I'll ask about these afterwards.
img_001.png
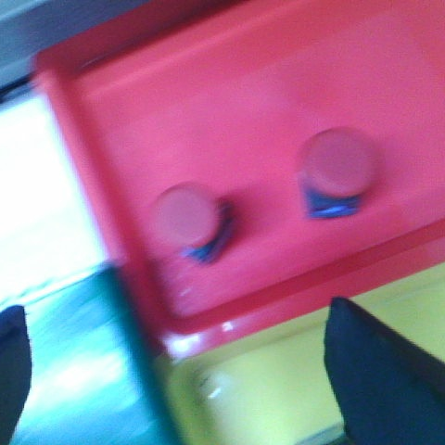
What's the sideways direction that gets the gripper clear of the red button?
left
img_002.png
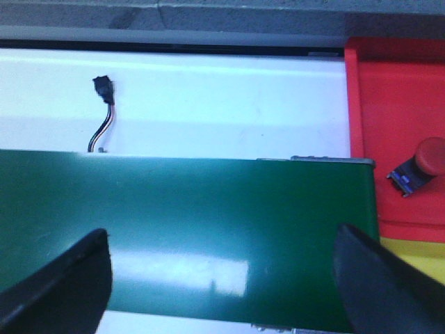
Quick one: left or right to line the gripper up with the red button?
right
